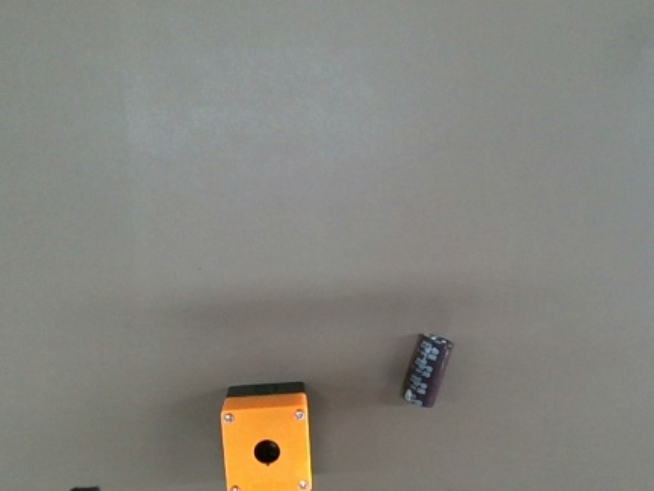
Question: Tell me the distance from the viewpoint to point 24,55. Use cm. Round it. Digits only.
Answer: 49

Question: Tell me the distance from the viewpoint to the orange cube at pixel 267,444. Use cm. Round it. Digits only.
Answer: 49

Question: Tell me the distance from the viewpoint to the small dark cylinder at pixel 426,367. Use cm. Round it. Digits only.
Answer: 52

Question: Tell me the distance from the viewpoint to point 513,350. Use cm. Round it. Digits only.
Answer: 55

Question: Tell me the distance from the viewpoint to point 606,281. Use cm. Round it. Digits only.
Answer: 55

Question: Tell me the distance from the viewpoint to point 194,114. Use cm. Round it. Digits only.
Answer: 50

Question: What's the distance to point 67,369 from the camera position, in cm? Round it. Digits only.
Answer: 52

